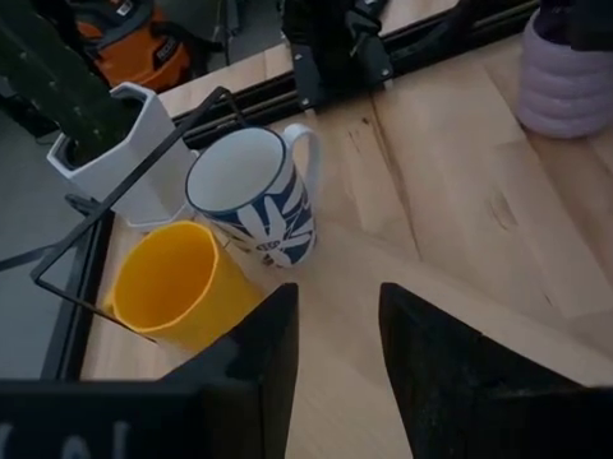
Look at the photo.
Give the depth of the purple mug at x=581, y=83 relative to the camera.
About 34.3 cm.
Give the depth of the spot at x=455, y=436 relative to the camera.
About 6.6 cm.
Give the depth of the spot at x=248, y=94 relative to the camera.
About 60.2 cm.
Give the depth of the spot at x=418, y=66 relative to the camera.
About 53.3 cm.
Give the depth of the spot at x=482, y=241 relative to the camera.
About 37.3 cm.
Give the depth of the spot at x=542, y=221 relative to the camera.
About 36.5 cm.
